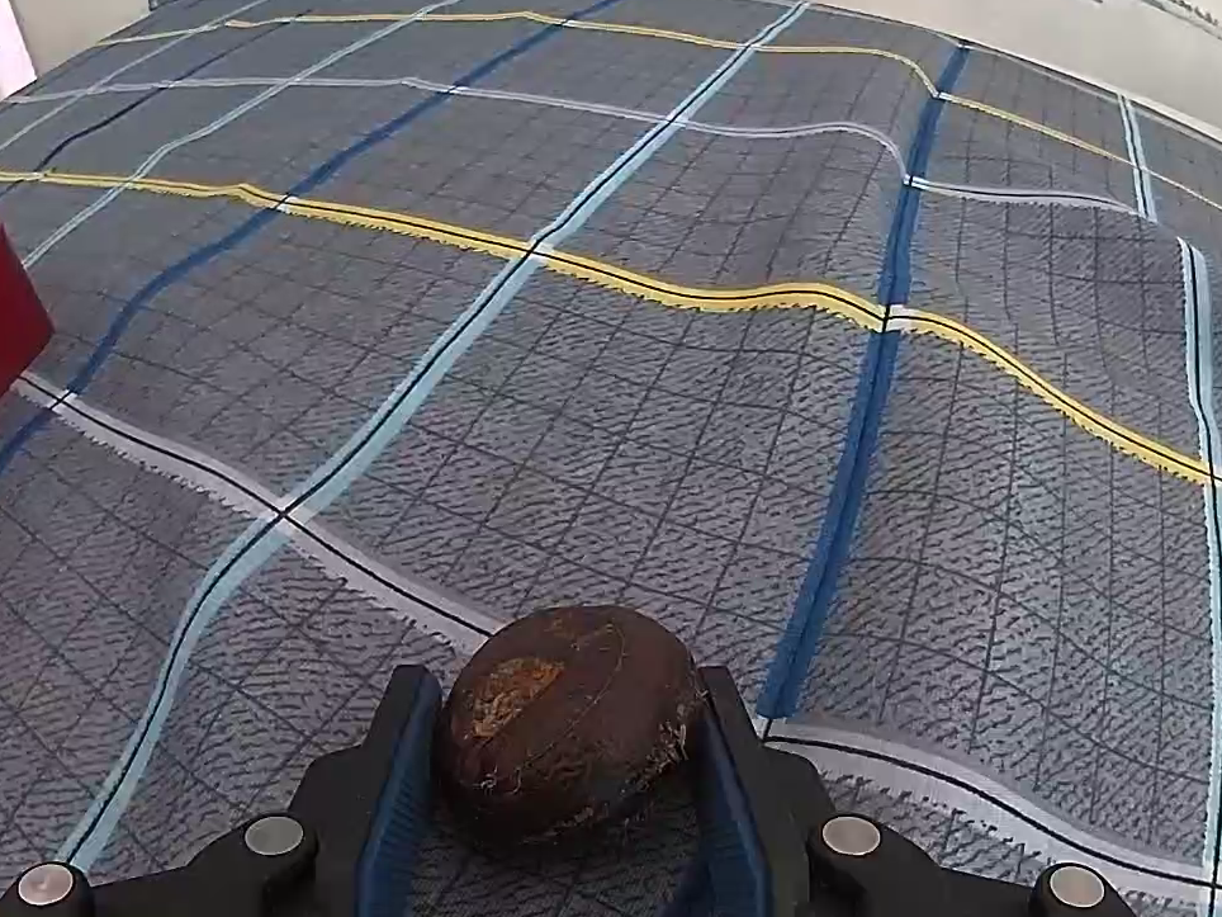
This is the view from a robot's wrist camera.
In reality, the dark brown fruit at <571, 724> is 4.0cm wide.
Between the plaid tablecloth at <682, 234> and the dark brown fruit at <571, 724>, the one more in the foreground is the dark brown fruit.
